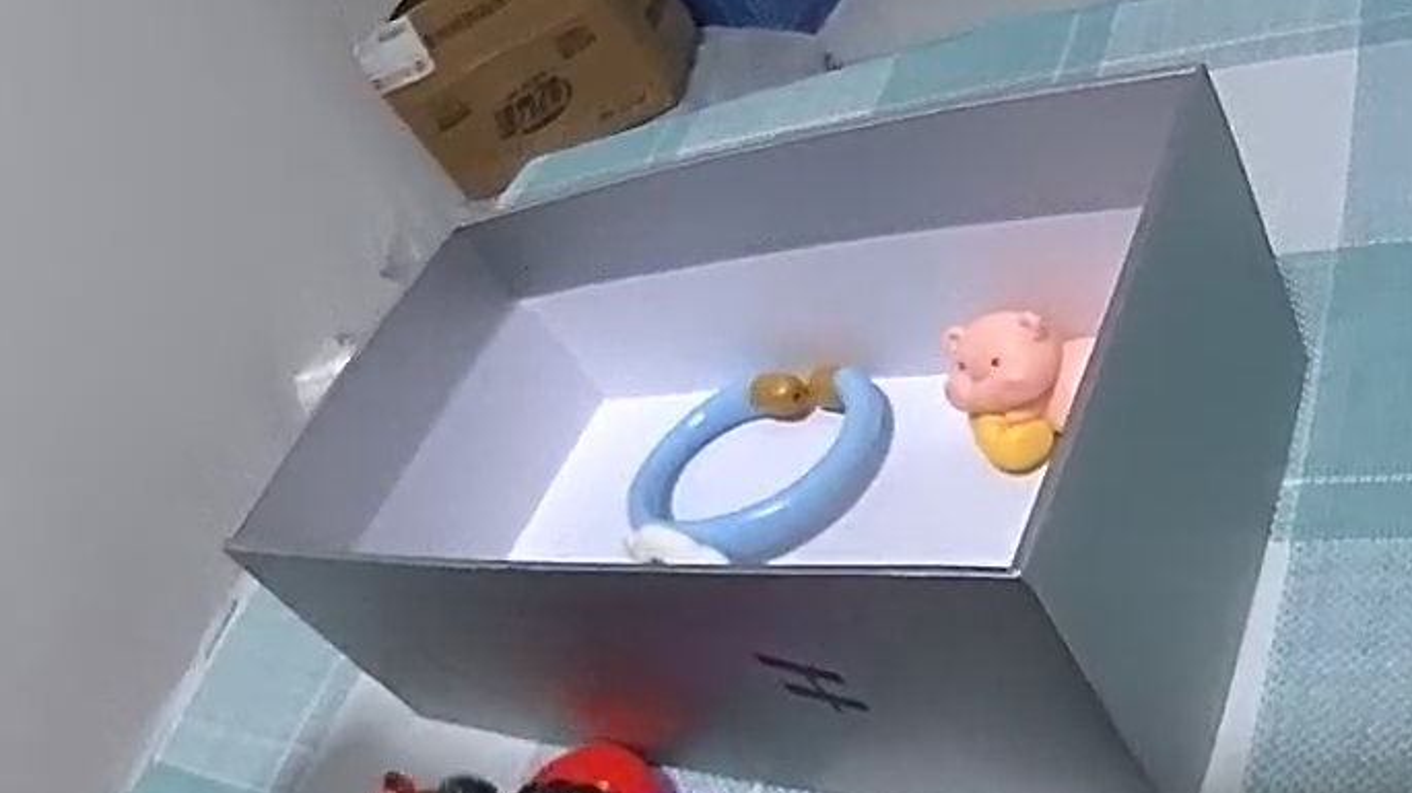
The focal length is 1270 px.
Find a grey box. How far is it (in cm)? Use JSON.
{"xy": [1041, 680], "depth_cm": 14.7}
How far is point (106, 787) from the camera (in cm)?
101.2
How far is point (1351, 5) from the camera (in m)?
0.27
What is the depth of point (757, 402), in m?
0.27
